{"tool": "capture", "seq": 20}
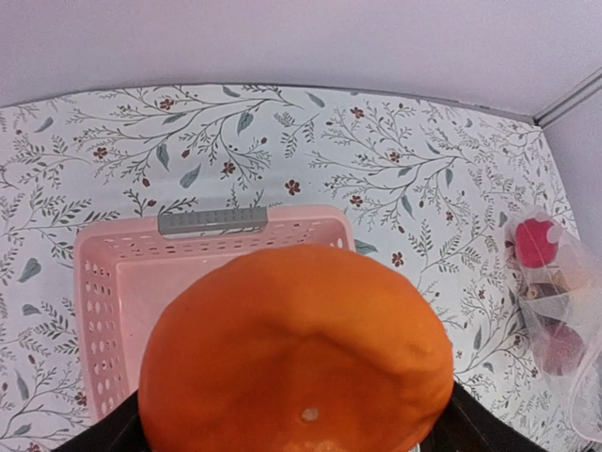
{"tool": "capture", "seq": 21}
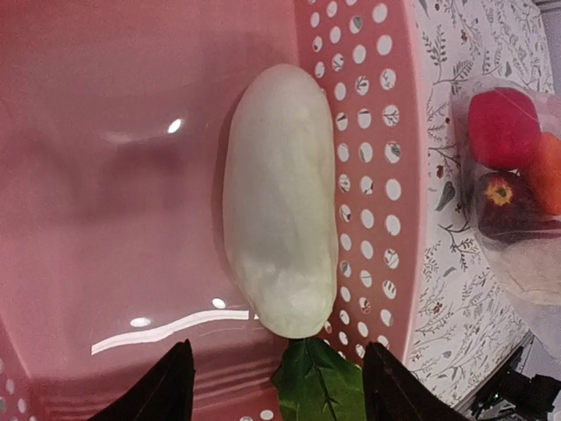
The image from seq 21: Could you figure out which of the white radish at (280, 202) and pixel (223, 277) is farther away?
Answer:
pixel (223, 277)
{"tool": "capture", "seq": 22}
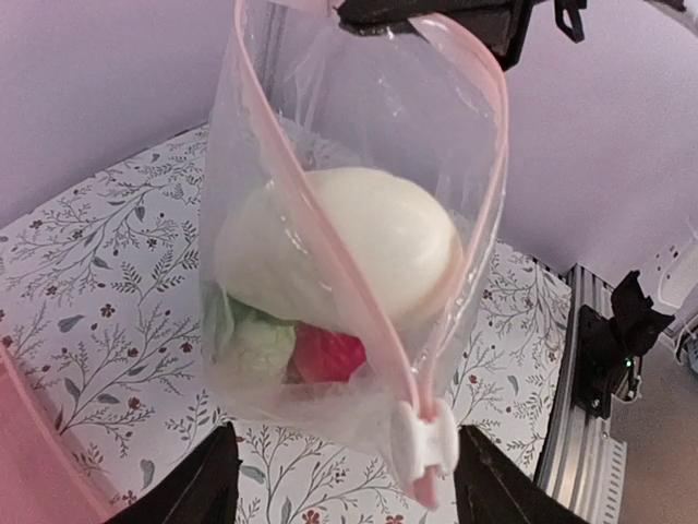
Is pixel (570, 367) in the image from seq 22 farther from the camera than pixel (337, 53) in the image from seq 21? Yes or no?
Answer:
yes
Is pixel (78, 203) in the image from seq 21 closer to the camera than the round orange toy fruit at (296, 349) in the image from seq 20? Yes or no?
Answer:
no
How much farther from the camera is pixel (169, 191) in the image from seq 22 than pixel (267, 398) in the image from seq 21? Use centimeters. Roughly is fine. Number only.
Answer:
31
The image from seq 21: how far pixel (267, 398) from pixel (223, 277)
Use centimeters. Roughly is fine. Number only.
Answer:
9
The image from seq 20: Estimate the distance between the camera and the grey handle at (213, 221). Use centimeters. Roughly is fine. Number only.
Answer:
22
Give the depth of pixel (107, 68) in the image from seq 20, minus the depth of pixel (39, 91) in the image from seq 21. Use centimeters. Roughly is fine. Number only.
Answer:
18
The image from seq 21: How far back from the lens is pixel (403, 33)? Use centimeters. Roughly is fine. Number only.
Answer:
9
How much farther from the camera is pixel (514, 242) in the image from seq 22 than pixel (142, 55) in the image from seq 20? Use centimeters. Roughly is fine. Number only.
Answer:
37
